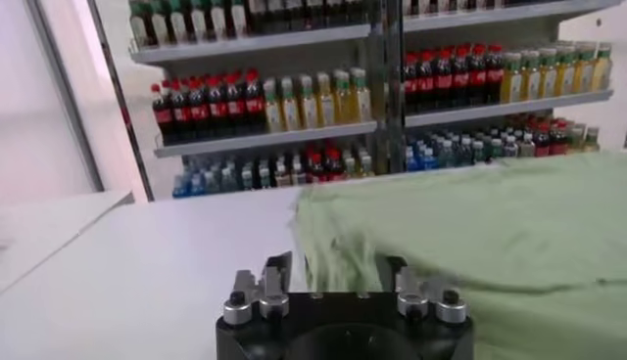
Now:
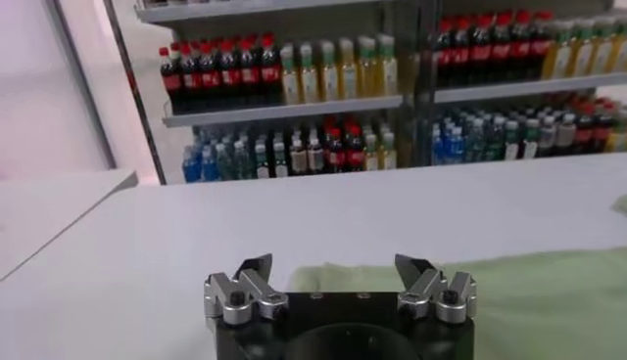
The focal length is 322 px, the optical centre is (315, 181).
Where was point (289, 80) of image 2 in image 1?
[272, 111]
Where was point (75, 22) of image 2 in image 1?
[71, 63]
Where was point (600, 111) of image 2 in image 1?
[555, 130]
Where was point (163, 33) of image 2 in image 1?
[154, 72]
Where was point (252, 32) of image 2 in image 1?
[237, 69]
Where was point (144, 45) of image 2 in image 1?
[137, 83]
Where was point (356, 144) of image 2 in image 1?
[336, 167]
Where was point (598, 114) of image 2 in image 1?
[553, 133]
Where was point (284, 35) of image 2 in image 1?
[267, 71]
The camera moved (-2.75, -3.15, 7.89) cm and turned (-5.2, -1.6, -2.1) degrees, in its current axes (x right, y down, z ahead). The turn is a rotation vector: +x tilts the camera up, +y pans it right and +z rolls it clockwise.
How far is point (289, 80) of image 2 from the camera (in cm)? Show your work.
In image 1: (272, 111)
Lens distortion: small
Corrected for the turn = (272, 111) rotated by (5.2, 1.6, 2.1) degrees = (283, 79)
Parallax in x = 283 - 289 = -6 px, too small to triangulate
Depth ≈ 116.6 cm
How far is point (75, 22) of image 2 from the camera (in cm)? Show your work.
In image 1: (71, 63)
Lens distortion: small
Corrected for the turn = (71, 63) rotated by (5.2, 1.6, 2.1) degrees = (81, 22)
Parallax in x = 81 - 75 = 6 px, too small to triangulate
Depth ≈ 167.0 cm
